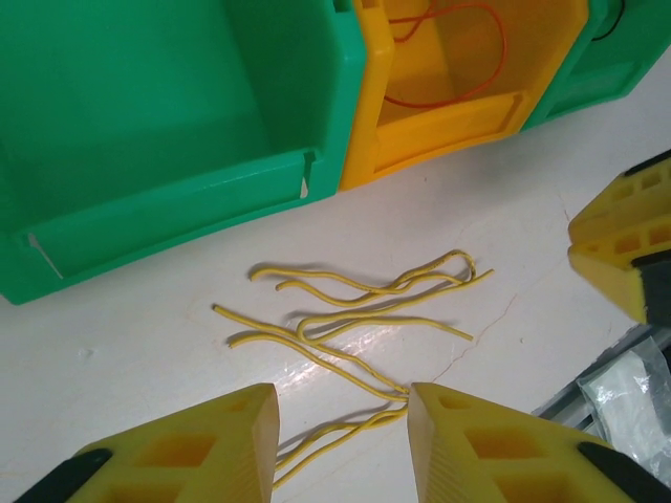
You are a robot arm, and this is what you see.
The spot at (62, 203) or the spot at (396, 376), which one's closer?
a. the spot at (396, 376) b. the spot at (62, 203)
b.

The spot at (239, 193) or the spot at (324, 312), which one's closer?
a. the spot at (324, 312) b. the spot at (239, 193)
b.

The spot at (603, 115) or the spot at (147, 64), which one's closer?
a. the spot at (603, 115) b. the spot at (147, 64)
b.

How far away from the viewer does the spot at (567, 163) sit?
a. 30.2 cm b. 16.6 cm
a.

What's the spatial distance between the spot at (324, 312) and the spot at (396, 376)?
a. 11.9 cm b. 6.0 cm c. 23.4 cm
b.

